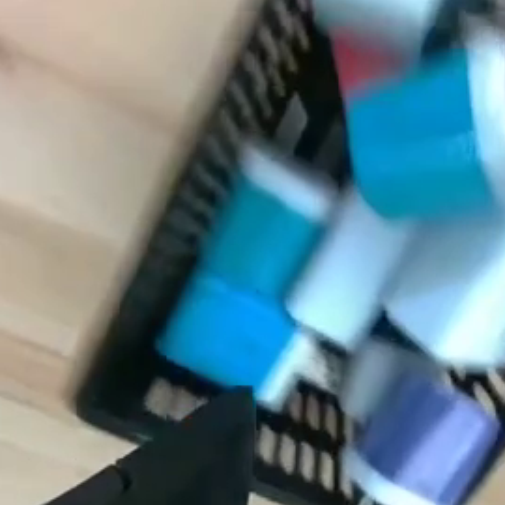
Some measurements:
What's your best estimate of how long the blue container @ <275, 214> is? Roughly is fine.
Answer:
Estimated 36 millimetres.
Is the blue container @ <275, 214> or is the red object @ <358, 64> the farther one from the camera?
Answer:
It would be the blue container.
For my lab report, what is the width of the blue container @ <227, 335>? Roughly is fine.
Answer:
Approximately 39 millimetres.
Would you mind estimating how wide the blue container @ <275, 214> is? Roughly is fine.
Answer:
Somewhere near 25 millimetres.
